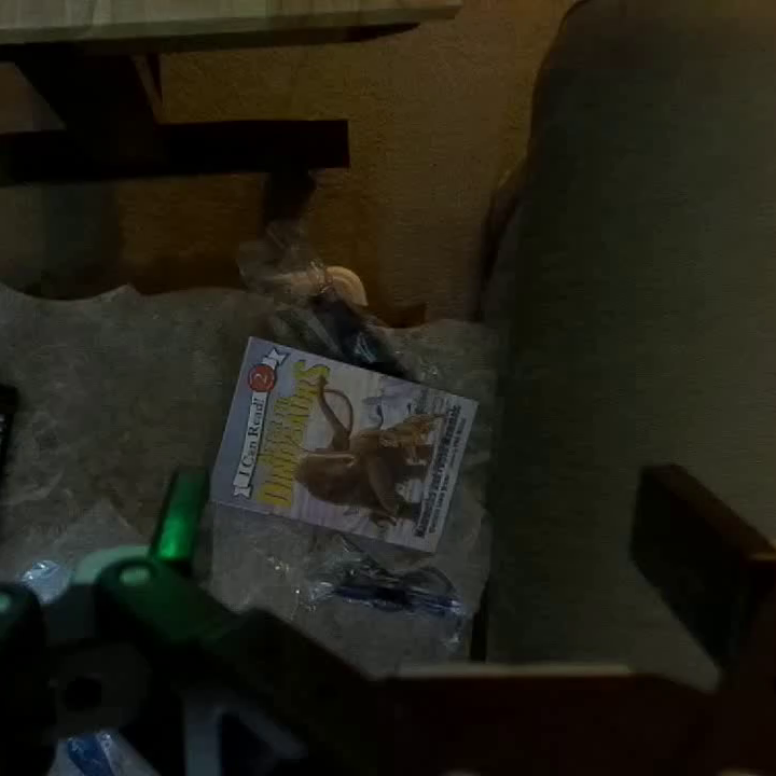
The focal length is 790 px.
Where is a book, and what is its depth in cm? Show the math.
Location: (343, 440)
Opposite edges: (228, 418), (456, 479)
Span in the image = √((456 - 228)² + (479 - 418)²) = 236 px
Actual span ≈ 23.0 cm
Distance from the camera = focal length × actual span / span in the image = 790 × 23.0 / 236 = 77.0 cm
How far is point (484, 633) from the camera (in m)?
0.781
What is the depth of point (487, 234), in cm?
132.6
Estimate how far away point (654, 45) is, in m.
0.630
